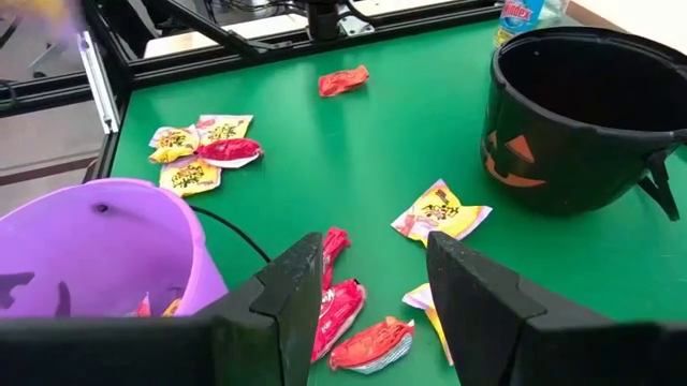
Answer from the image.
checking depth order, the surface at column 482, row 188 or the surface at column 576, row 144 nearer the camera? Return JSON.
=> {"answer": "surface at column 576, row 144"}
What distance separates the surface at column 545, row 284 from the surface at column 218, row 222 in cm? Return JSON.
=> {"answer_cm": 34.5}
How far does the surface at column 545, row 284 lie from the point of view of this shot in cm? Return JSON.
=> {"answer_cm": 32.7}
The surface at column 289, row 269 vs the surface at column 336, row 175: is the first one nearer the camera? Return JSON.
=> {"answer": true}
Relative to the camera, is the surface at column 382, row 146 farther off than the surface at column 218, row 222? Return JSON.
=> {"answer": true}
